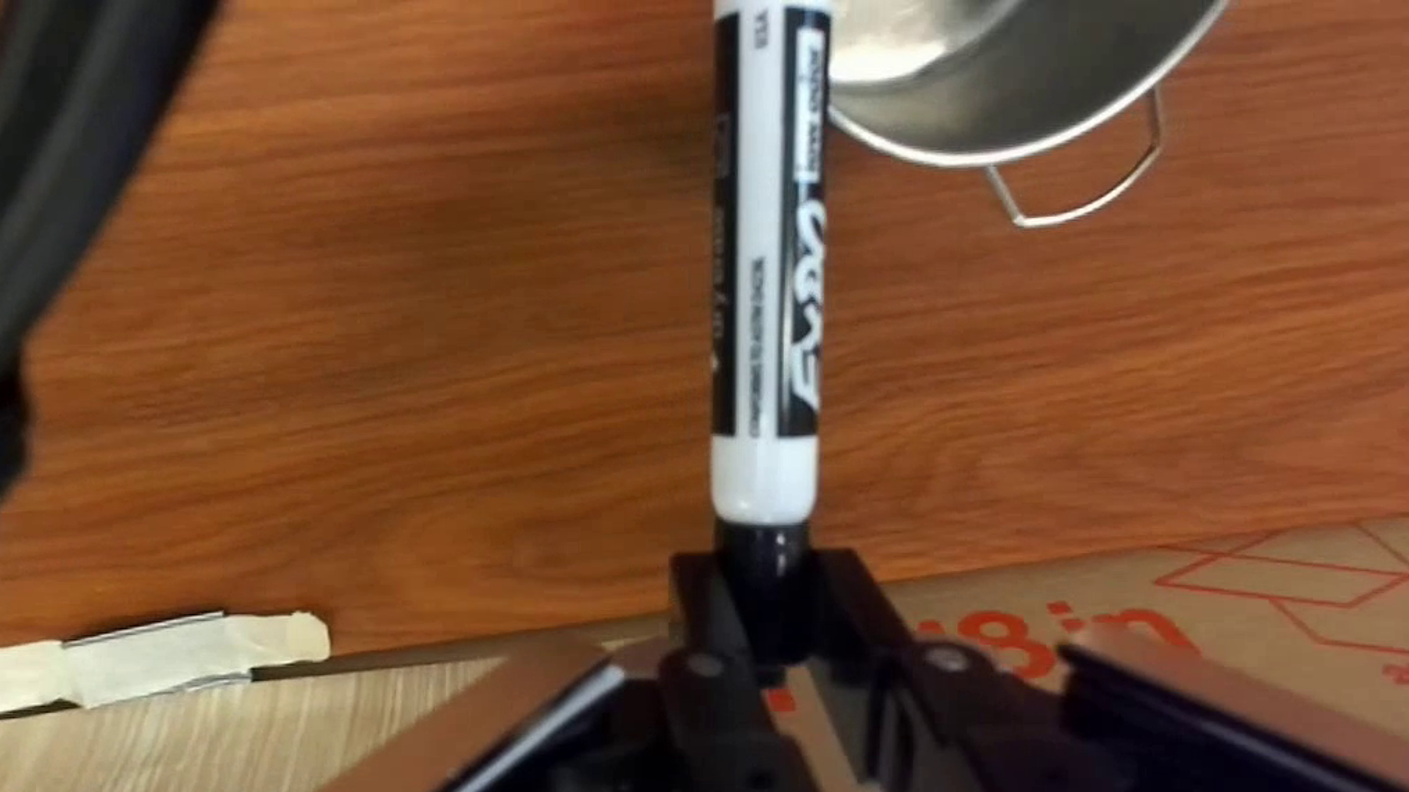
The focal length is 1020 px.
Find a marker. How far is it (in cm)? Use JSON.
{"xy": [777, 414], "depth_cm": 15.6}
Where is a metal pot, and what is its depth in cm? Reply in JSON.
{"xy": [974, 81], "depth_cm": 22.4}
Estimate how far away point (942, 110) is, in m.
0.221
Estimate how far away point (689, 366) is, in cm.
28.7
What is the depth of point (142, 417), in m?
0.281
